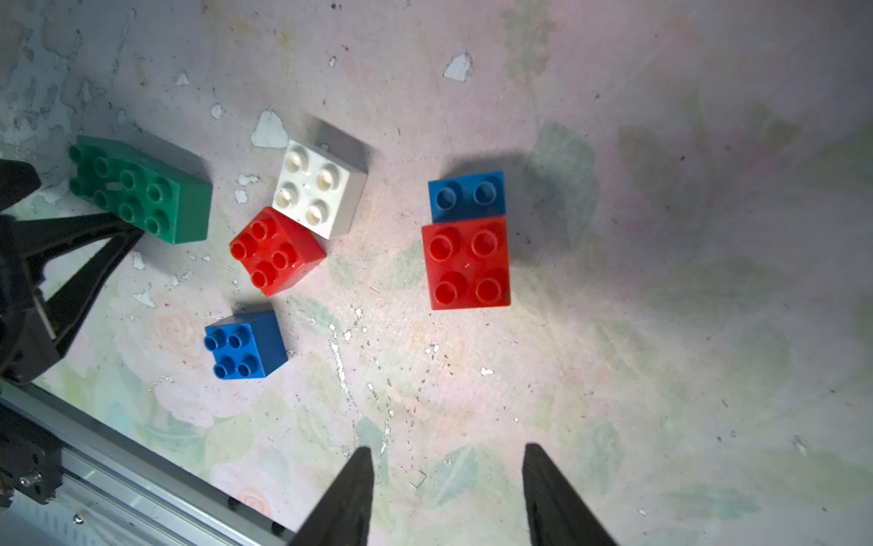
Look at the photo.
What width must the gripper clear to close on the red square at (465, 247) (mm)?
Approx. 31 mm.
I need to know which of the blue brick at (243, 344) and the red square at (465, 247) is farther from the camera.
The blue brick.
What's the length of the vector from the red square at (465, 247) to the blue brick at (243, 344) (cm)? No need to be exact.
Approx. 14 cm.
